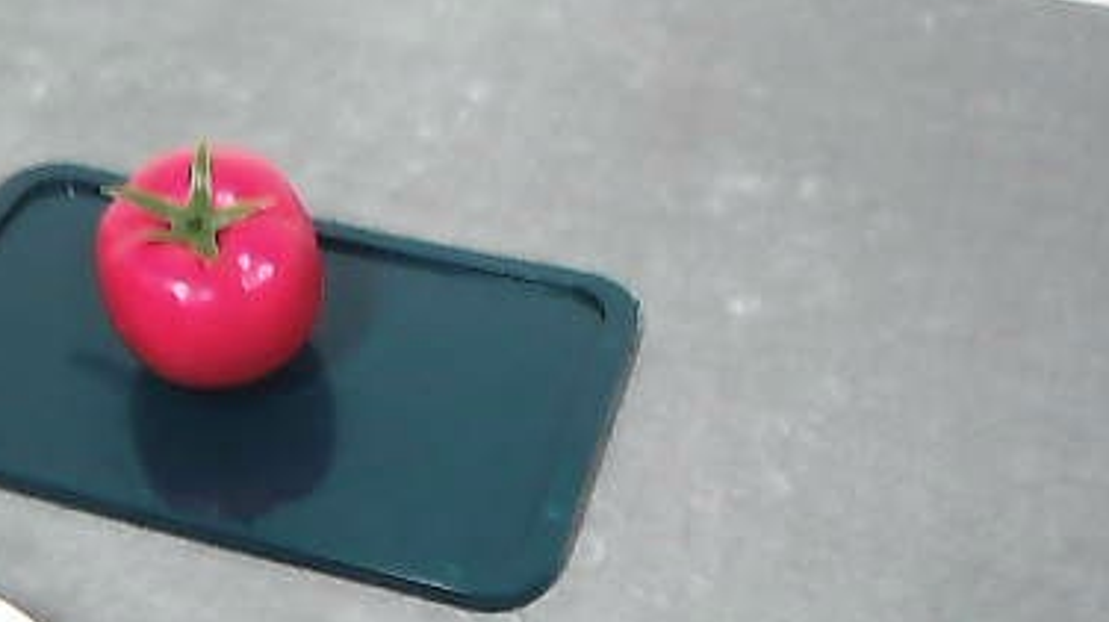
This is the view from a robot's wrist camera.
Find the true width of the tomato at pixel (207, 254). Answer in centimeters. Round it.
Approx. 7 cm
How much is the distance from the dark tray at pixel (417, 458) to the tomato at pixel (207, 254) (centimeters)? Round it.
Approx. 10 cm
